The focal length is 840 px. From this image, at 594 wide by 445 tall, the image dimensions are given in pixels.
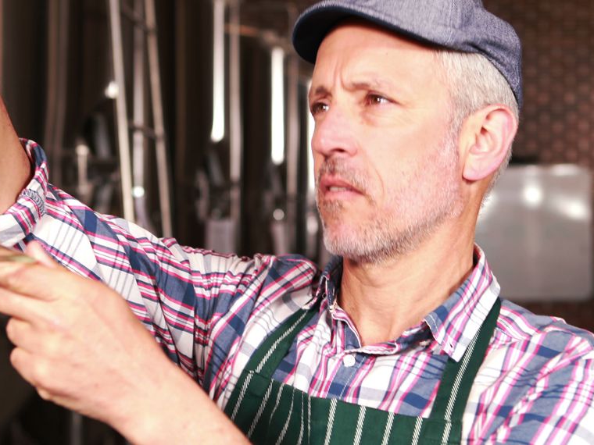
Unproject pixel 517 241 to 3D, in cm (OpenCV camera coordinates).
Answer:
(180, 16, 688)

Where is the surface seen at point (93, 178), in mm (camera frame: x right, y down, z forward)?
(-583, -126, 2396)

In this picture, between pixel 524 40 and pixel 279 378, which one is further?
pixel 524 40

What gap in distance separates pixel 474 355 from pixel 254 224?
3.65 meters

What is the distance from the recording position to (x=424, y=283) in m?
1.37

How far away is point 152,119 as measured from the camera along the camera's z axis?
2.89 m

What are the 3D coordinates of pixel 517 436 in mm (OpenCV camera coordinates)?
(274, 266, 1049)

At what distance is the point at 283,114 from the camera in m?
5.18

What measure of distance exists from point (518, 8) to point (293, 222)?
315cm

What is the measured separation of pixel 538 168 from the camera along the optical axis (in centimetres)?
685

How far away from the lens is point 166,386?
0.78m

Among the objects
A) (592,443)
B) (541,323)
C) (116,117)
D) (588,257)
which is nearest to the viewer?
(592,443)

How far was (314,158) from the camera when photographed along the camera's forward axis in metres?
1.38

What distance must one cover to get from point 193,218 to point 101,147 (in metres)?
1.24

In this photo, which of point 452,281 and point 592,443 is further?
point 452,281

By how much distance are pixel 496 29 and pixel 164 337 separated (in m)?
0.76

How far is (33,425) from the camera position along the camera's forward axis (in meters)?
2.22

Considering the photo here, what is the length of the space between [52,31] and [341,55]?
1.09 meters

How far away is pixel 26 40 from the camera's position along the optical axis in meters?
2.00

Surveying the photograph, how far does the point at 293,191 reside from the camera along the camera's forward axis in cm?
554

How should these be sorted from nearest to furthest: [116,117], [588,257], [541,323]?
[541,323] → [116,117] → [588,257]

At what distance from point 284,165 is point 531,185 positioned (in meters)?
2.55

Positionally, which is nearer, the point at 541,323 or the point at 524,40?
the point at 541,323
